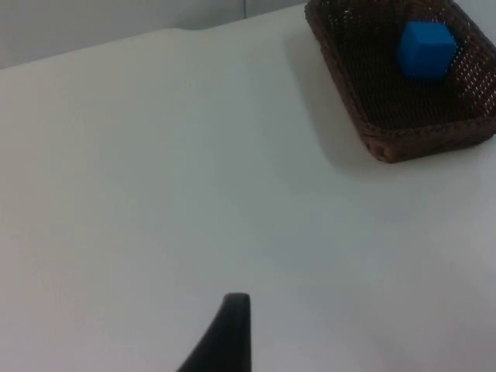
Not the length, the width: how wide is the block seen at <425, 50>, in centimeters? 7.0
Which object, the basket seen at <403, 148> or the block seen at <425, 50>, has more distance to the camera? block
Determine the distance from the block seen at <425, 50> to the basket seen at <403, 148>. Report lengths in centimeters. 16.2
